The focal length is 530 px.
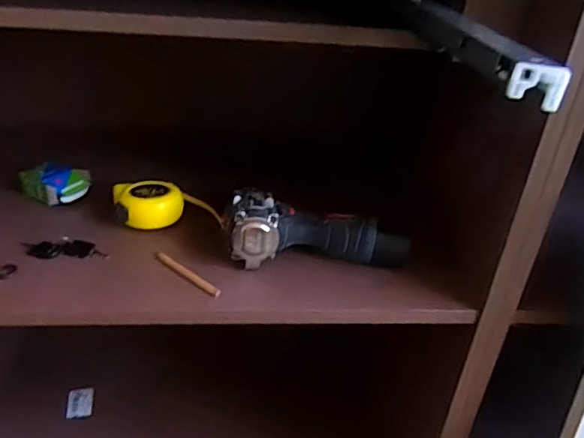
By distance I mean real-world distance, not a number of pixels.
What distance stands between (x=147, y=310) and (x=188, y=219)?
0.15 m

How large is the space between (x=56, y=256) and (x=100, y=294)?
7.9cm

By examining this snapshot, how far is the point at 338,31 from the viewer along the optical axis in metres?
0.53

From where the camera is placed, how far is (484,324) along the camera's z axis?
56.7 cm

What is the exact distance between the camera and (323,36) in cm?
52.3

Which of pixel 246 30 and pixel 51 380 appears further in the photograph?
pixel 51 380

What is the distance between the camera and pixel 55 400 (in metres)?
0.93

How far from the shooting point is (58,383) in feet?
3.09

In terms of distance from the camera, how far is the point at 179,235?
25.28 inches

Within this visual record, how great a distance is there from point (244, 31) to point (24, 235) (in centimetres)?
35.1

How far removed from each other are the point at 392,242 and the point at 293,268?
117 millimetres

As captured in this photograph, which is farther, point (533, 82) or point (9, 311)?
point (9, 311)

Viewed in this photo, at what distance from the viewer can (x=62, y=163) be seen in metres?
0.70

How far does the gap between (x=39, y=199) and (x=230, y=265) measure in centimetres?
27.3

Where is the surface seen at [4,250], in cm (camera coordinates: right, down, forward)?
(-32.2, 3.5, 59.4)

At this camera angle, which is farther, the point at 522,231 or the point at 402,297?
the point at 402,297

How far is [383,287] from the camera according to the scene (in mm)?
601

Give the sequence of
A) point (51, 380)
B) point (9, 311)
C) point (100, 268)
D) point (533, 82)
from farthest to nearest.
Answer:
point (51, 380) → point (100, 268) → point (9, 311) → point (533, 82)

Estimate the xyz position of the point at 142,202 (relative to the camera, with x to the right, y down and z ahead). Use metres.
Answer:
(-0.178, -0.019, 0.634)

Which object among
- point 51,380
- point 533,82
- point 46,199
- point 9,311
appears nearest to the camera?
point 533,82

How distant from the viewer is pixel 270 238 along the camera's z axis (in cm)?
57.6

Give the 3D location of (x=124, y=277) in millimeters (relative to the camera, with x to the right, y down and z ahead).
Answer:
(-181, 64, 574)

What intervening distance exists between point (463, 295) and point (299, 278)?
7.10 inches
